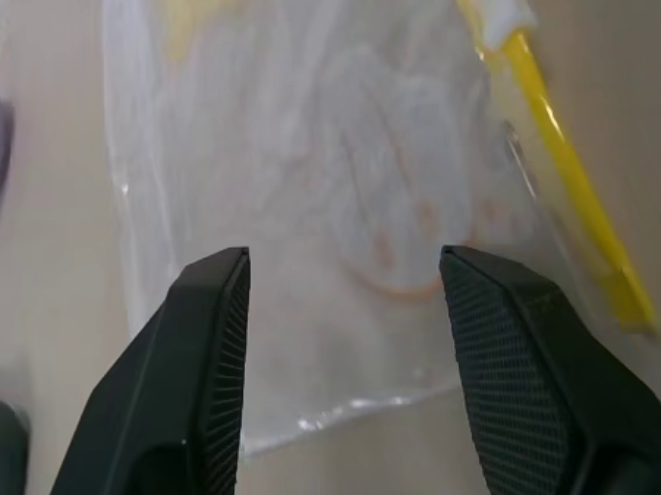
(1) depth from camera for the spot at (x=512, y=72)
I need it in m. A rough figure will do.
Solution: 0.10 m.
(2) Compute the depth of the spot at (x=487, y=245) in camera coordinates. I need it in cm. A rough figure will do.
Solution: 10 cm.
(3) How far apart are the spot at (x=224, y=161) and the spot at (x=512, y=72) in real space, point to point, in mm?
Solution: 101 mm.
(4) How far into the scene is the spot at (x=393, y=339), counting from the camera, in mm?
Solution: 116 mm.
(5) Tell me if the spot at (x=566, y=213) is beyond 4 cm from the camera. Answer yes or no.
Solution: Yes.
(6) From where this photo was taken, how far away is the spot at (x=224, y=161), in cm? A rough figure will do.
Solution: 18 cm.
